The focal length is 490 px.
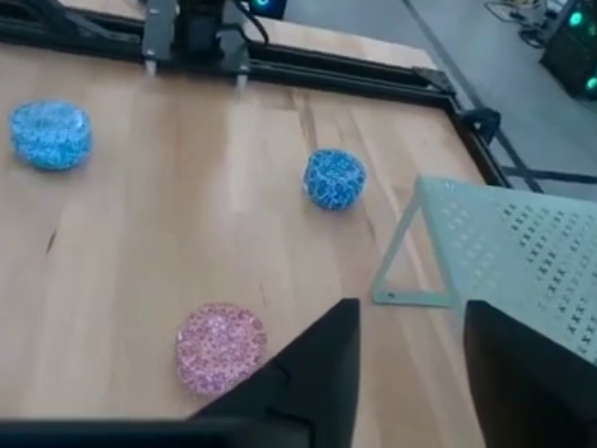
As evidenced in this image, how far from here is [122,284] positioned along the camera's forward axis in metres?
0.411

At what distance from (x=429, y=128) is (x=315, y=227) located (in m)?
0.289

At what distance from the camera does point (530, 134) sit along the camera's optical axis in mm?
2578

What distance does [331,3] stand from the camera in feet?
10.291

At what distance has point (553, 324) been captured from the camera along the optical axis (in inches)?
11.47

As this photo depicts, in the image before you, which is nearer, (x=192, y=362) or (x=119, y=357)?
(x=192, y=362)

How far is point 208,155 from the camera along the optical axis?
1.783 ft

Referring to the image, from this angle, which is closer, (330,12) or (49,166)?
(49,166)

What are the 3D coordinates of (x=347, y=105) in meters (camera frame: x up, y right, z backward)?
(0.163, 0.069, -0.680)

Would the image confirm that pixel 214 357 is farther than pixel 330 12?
No

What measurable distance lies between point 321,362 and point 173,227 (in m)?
0.407

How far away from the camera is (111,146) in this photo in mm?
520

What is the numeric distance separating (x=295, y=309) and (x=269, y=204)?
12.8cm

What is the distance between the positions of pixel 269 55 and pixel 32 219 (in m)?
0.386

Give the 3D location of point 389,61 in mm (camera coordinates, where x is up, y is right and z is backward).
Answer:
(262, 148, -787)

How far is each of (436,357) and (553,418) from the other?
382 millimetres

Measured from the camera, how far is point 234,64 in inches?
25.03

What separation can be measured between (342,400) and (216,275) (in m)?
0.365

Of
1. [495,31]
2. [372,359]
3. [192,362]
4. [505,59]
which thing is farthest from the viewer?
[495,31]

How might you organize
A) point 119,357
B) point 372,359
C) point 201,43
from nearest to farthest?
point 119,357 < point 372,359 < point 201,43

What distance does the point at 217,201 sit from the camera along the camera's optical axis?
1.637 ft

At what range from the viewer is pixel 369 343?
1.367 ft

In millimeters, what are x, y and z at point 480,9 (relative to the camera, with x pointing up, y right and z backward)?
(1717, 1457, -3802)
